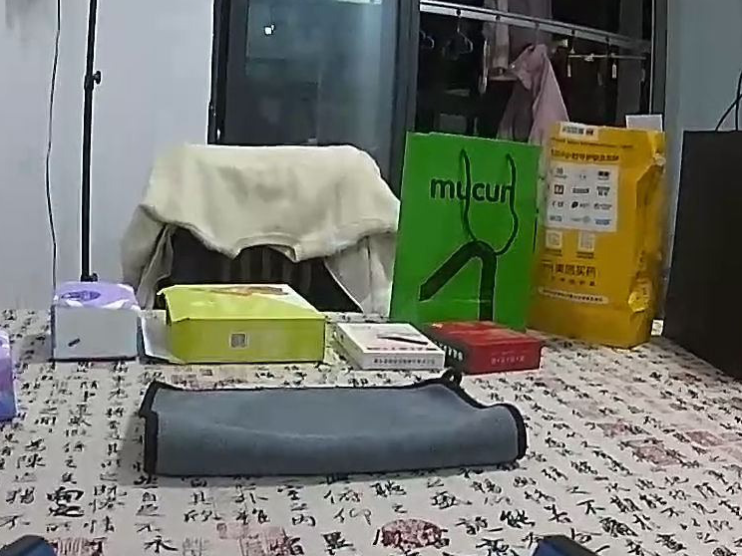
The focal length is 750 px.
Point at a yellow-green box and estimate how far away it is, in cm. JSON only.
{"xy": [239, 322], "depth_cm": 79.7}
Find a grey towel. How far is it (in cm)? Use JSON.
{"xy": [330, 429], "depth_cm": 55.7}
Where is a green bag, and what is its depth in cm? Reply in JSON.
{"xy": [465, 243], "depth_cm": 94.8}
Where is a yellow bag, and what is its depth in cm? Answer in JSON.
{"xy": [600, 234], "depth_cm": 94.9}
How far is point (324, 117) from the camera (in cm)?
241.6
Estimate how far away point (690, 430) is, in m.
0.651
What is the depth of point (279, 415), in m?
0.603
